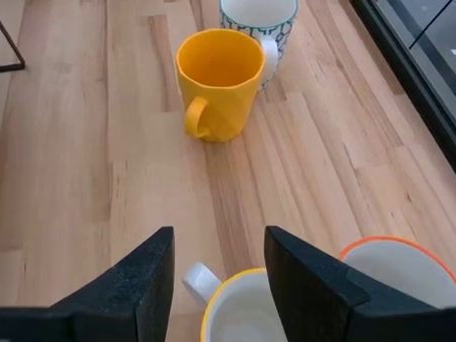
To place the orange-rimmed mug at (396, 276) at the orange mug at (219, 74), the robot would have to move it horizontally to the left in the image.
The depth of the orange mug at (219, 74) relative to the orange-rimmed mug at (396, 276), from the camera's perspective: farther.
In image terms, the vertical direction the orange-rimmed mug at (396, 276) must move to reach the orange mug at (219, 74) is up.
